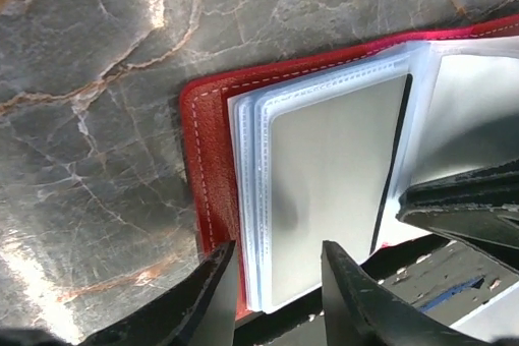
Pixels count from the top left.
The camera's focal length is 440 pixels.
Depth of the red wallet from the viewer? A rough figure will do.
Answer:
In this image, the depth of the red wallet is roughly 12 cm.
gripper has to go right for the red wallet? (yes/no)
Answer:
no
